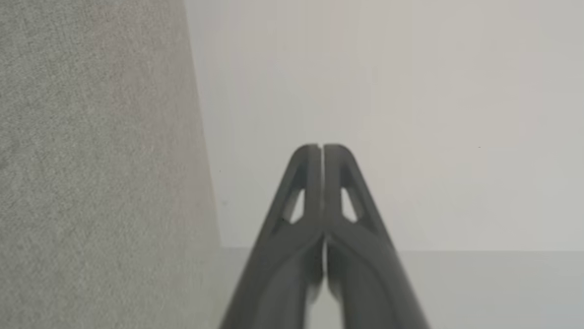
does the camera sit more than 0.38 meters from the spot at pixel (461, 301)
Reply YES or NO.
YES.

